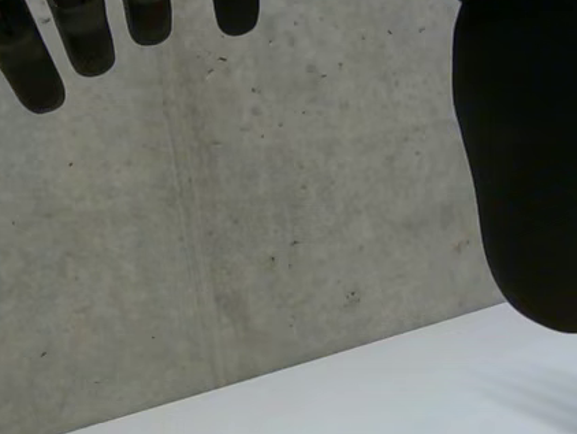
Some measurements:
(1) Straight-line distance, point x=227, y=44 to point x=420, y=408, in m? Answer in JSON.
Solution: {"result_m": 0.499}
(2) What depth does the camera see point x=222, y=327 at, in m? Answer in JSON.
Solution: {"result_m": 0.706}
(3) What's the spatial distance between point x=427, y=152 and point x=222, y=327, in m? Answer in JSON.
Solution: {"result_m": 0.407}
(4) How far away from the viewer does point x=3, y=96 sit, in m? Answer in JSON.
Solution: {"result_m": 0.600}
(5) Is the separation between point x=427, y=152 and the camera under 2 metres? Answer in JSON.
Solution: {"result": true}
